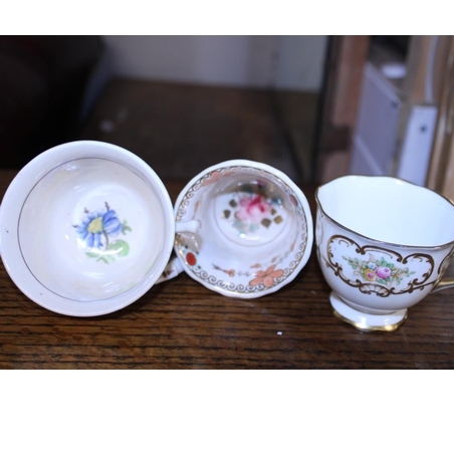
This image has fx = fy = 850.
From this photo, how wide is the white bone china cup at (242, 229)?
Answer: 0.075 meters
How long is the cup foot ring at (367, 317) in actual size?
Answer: 0.036 meters
